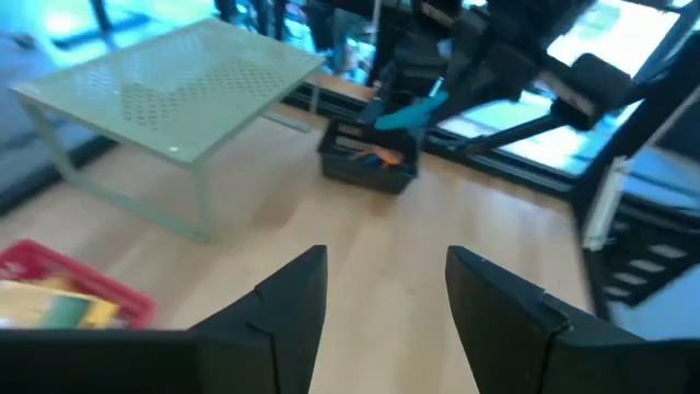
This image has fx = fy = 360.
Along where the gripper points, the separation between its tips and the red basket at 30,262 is 19.4 centimetres.
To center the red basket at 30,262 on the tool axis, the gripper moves 31.6 centimetres left and 11.2 centimetres down.
